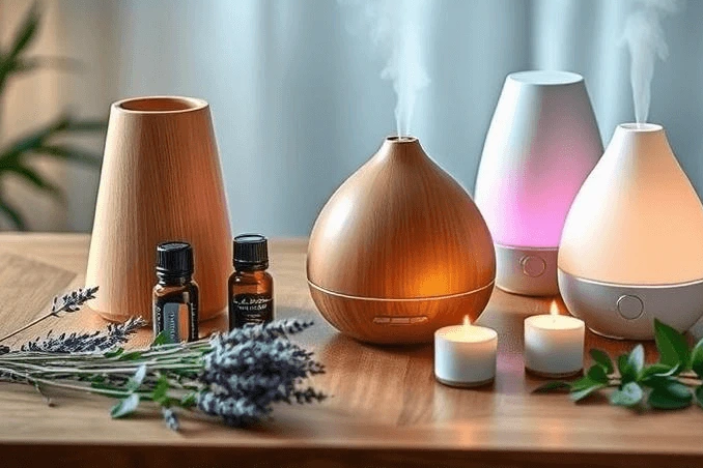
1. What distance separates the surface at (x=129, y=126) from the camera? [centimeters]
138.7 cm
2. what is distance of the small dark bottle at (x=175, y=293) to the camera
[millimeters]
1333 mm
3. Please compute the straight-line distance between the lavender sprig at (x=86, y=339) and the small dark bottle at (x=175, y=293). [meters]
0.067 m
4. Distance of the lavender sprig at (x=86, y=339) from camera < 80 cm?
no
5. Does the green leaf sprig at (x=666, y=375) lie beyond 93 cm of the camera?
yes
